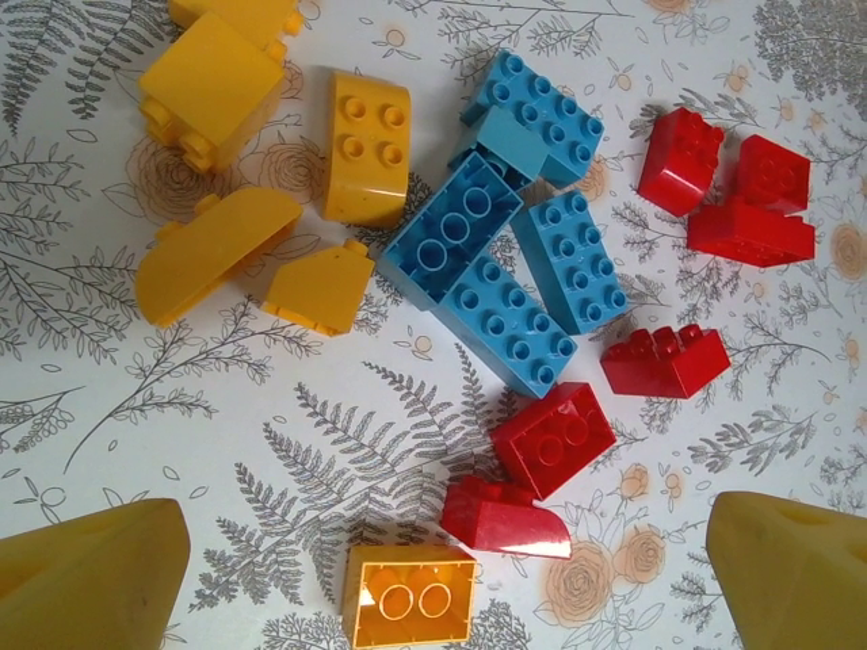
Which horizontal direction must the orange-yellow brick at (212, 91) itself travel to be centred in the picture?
right
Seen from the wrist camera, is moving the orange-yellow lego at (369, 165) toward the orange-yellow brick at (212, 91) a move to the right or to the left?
left
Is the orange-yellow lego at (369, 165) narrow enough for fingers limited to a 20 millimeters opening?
nope
